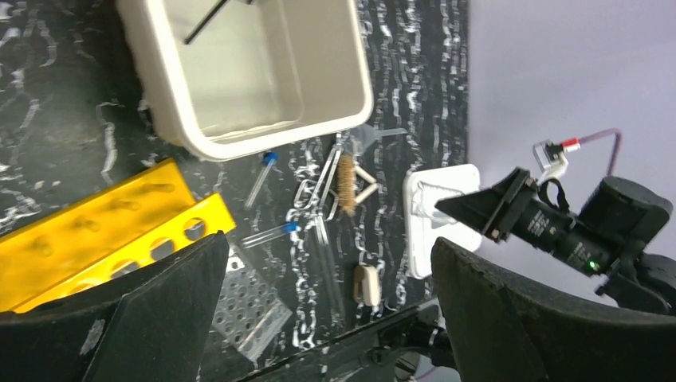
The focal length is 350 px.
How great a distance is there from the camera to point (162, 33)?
23.8cm

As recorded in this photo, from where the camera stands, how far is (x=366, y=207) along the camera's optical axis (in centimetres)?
59.8

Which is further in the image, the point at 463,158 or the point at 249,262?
the point at 463,158

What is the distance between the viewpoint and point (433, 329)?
0.660 metres

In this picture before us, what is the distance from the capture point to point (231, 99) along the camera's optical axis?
0.424m

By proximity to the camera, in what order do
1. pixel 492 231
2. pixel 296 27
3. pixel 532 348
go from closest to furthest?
pixel 532 348, pixel 296 27, pixel 492 231

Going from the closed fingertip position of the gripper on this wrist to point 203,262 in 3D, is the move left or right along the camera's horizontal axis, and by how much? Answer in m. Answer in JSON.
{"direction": "left", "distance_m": 0.041}

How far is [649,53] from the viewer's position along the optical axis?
626 mm

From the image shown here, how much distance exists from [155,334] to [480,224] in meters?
0.447

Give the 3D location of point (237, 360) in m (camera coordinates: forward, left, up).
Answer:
(0.441, 0.122, -0.214)

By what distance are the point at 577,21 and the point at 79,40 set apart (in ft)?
2.836

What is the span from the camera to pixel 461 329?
0.105 m

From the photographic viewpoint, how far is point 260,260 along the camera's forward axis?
1.508 feet

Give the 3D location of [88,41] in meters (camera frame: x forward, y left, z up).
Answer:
(0.325, 0.232, 0.146)

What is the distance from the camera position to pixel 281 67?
45.3cm

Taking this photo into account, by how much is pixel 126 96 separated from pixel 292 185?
0.748 feet

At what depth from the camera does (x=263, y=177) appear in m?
0.456

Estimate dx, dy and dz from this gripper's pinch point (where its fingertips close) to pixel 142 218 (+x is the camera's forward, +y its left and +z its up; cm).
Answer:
(19.6, 18.9, -0.7)

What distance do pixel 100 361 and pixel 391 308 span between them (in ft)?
2.093

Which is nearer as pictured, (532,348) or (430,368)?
(532,348)

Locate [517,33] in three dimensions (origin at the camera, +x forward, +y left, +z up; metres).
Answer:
(0.785, -0.428, 0.373)

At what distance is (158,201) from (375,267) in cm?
39.1

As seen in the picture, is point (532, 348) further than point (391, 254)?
No

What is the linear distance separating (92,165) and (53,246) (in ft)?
0.265

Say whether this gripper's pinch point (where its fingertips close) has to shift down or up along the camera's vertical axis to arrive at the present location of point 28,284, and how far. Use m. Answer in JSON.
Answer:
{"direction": "down", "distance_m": 0.059}

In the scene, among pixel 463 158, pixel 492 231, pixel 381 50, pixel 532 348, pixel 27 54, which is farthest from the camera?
pixel 463 158

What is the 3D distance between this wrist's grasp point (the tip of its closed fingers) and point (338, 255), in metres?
0.416
